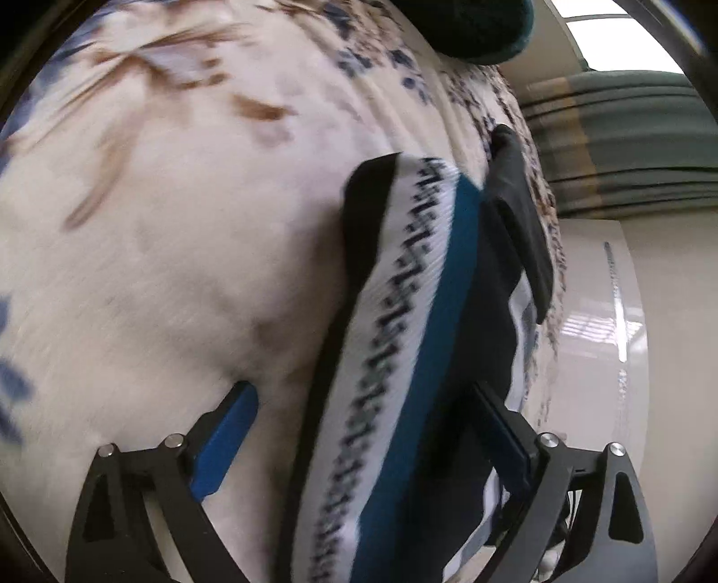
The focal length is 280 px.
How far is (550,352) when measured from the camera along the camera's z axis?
594 mm

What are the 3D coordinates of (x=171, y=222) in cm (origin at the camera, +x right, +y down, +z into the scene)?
(-5.5, -2.4, 6.3)

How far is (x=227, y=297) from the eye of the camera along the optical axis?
2.99 inches

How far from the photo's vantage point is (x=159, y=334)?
0.060 m

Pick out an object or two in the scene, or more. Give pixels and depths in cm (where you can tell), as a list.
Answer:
- folded dark garment (515, 210)
- pale floor (597, 358)
- dark green pillow (471, 27)
- floral blanket (179, 224): 6.5 cm

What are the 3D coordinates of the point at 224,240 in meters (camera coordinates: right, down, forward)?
(-0.042, -0.020, 0.075)

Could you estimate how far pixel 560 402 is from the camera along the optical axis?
2.862ft

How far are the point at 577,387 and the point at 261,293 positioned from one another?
1.264 meters

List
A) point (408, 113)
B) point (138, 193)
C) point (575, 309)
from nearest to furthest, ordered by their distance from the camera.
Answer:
point (138, 193) → point (408, 113) → point (575, 309)

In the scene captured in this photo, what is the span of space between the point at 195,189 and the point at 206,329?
0.043 meters

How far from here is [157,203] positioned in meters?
0.060

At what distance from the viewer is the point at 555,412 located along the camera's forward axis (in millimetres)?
862

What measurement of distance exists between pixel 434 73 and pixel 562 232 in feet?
5.033

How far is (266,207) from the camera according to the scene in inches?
3.41

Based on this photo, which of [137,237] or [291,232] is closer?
[137,237]

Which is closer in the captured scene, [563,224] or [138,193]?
[138,193]

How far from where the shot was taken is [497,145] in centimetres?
33.3

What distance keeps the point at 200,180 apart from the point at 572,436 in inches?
49.72
